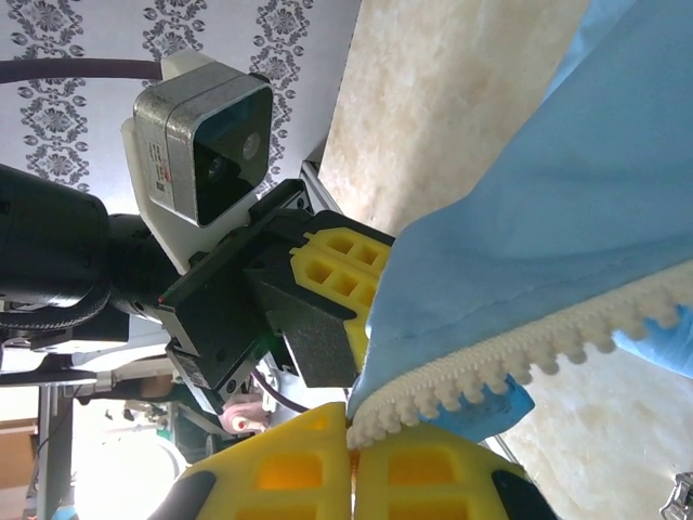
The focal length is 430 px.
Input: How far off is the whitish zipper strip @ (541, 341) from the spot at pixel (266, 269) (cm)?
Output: 11.7 cm
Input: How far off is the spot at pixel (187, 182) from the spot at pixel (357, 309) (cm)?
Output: 7.1 cm
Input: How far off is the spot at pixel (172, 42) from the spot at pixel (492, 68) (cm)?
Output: 42.1 cm
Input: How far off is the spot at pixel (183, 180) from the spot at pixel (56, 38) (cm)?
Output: 51.4 cm
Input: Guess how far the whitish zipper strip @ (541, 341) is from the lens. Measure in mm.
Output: 63 mm
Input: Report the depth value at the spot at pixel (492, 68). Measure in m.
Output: 0.306 m
